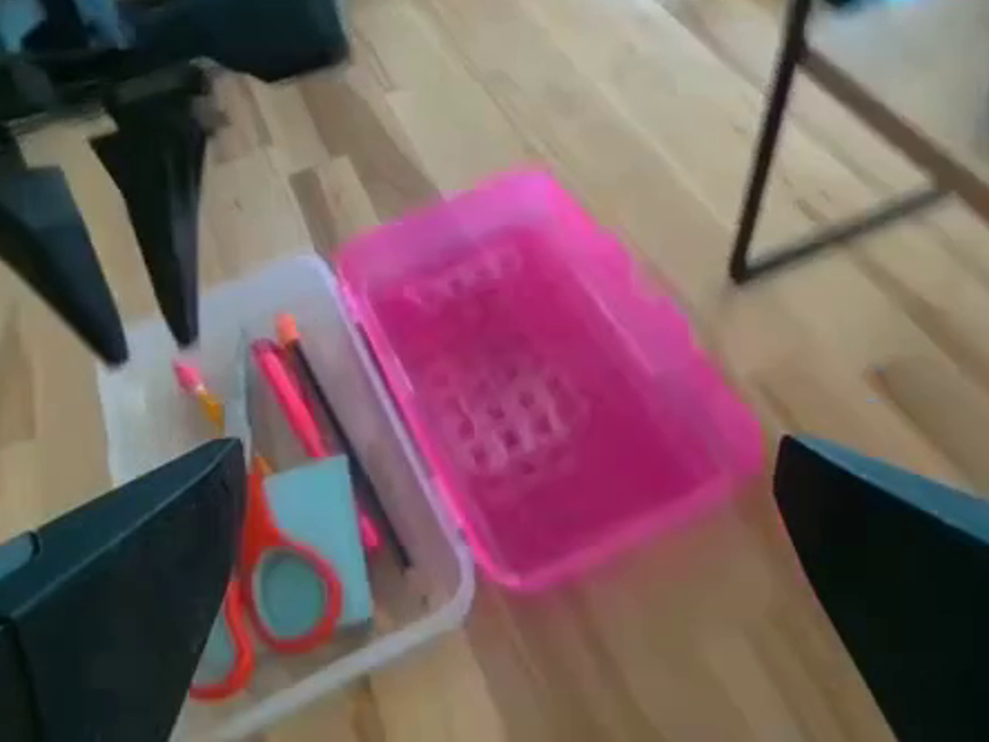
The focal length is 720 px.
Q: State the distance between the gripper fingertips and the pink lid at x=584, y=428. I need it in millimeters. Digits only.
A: 251
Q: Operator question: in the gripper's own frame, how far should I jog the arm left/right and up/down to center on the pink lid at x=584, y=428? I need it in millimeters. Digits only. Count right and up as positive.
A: (56, -107)
